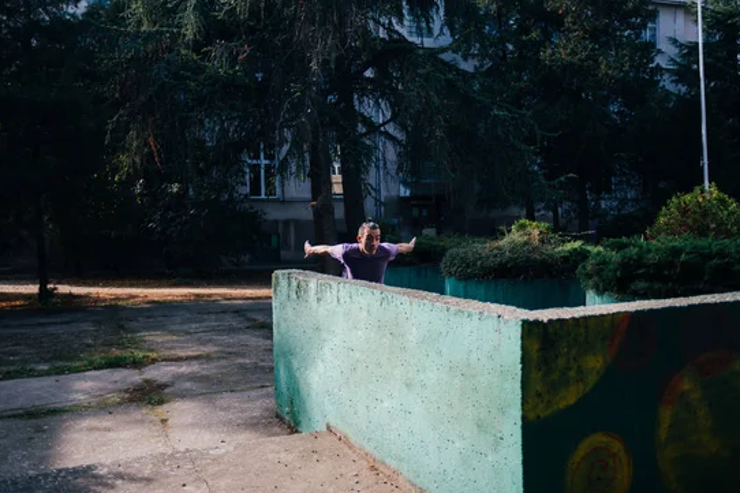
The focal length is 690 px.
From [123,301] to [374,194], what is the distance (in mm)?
6768

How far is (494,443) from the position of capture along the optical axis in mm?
2818

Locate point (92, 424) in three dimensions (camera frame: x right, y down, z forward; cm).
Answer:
(-228, 145, 565)

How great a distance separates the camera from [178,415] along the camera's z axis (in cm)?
585

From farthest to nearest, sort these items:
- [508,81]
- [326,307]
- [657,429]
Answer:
[508,81]
[326,307]
[657,429]

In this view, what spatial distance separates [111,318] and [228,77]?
6363 mm

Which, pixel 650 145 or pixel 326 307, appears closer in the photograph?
pixel 326 307

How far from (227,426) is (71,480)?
156 cm

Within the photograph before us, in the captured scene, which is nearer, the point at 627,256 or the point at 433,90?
the point at 627,256

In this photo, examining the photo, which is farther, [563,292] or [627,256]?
[563,292]

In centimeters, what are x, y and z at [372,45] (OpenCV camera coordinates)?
(5, -455, 1550)

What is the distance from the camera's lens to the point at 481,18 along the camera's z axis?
54.1ft

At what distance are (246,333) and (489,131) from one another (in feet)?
27.1

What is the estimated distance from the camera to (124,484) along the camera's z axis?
400 cm

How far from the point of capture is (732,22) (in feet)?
103

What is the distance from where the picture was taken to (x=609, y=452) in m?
2.81

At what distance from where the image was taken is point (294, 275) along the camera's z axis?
5.45 metres

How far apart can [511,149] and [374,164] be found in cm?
327

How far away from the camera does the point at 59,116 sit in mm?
13450

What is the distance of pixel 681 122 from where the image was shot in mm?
29154

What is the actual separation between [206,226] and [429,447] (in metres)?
19.4

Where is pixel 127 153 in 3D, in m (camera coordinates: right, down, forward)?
(-5.94, -2.28, 16.85)

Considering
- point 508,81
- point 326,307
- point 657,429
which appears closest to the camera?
point 657,429
